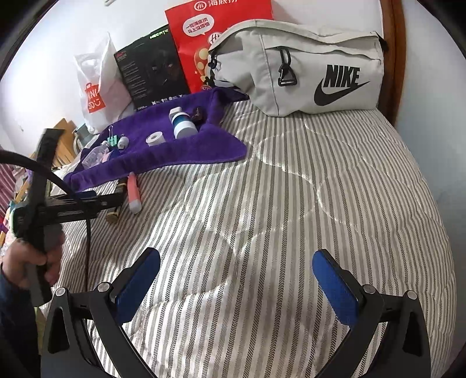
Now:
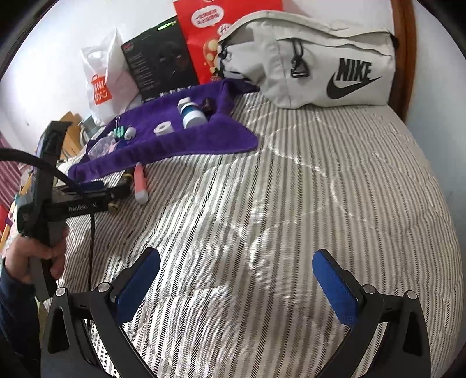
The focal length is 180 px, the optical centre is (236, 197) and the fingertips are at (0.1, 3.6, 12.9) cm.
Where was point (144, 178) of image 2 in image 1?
[137, 187]
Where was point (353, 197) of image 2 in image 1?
[339, 203]
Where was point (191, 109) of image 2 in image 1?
[182, 119]
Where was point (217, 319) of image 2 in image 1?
[208, 322]
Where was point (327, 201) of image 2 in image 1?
[313, 208]
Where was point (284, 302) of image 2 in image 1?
[272, 306]
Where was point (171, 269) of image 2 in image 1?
[164, 275]
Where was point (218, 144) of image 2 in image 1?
[208, 155]
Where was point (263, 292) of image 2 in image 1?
[251, 296]
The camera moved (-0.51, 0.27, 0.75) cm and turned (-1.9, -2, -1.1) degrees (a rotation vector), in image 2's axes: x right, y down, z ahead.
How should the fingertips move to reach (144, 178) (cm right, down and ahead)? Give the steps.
Same point in image 1: (137, 187)
Lens distortion: too large to triangulate
Depth ≈ 22.4 cm
Right of the camera ≈ -12.8 cm
Down from the camera ≈ -2.7 cm
Offset = (right, down, depth) − fingertips = (-12.8, -2.7, 22.4) − (0.1, 3.6, 12.9) = (-12.9, -6.3, 9.5) cm
Between the fingers? no
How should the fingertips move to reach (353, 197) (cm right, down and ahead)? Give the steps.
Same point in image 1: (339, 203)
Lens distortion: too large to triangulate
Depth ≈ 15.3 cm
Right of the camera ≈ 11.7 cm
Down from the camera ≈ 0.0 cm
Offset = (right, down, depth) − fingertips = (11.7, 0.0, 15.3) − (0.1, 3.6, 12.9) = (11.6, -3.6, 2.4) cm
Between the fingers? no
